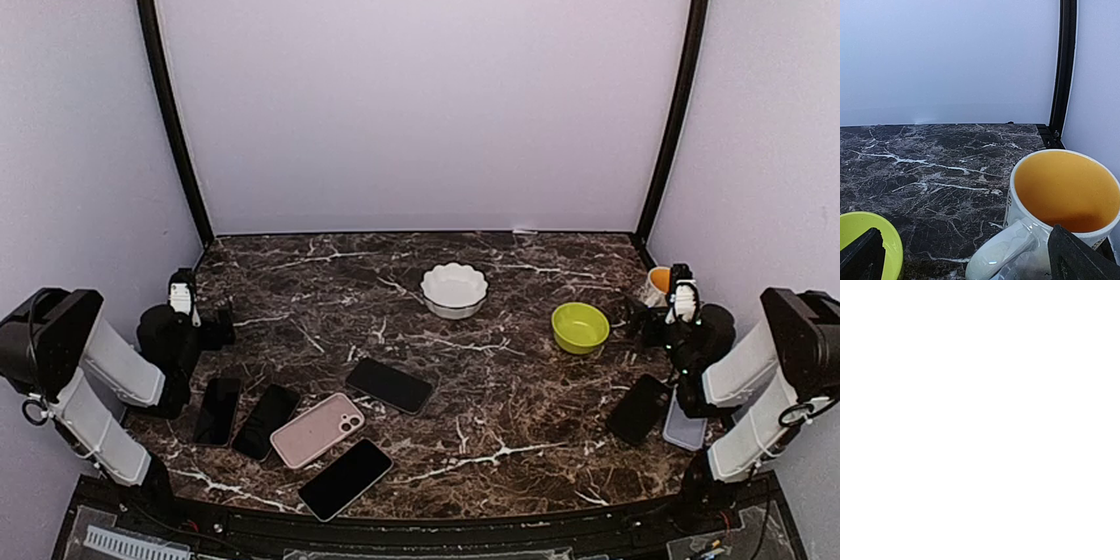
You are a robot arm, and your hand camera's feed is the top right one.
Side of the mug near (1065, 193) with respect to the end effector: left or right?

right

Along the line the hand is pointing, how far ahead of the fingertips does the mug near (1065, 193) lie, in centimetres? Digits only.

7.1

